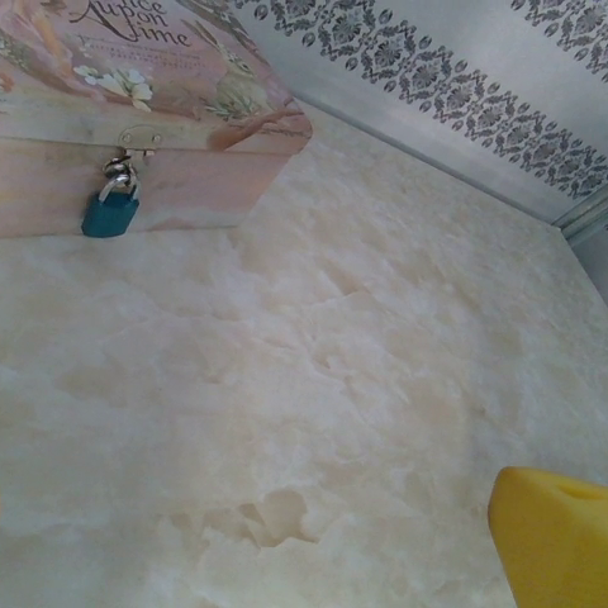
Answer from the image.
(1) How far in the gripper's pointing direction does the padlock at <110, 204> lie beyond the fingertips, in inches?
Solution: Looks like 7.1 inches.
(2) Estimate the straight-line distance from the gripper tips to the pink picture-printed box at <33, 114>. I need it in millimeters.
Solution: Close to 172 millimeters.
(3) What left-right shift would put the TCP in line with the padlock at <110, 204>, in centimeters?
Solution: About 6.7 centimeters to the left, I think.
